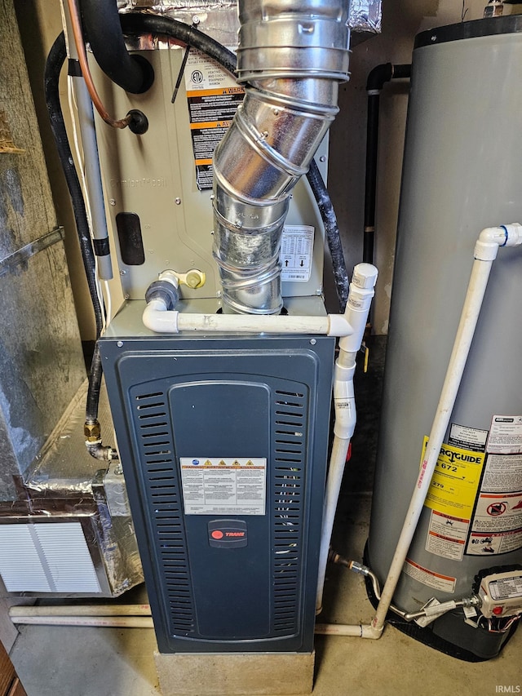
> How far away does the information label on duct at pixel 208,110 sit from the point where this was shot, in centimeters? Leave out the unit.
129
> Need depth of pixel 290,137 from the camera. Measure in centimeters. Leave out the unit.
113
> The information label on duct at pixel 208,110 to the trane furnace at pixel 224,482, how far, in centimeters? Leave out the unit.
81
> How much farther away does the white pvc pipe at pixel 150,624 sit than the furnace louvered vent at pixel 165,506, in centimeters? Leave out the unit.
40
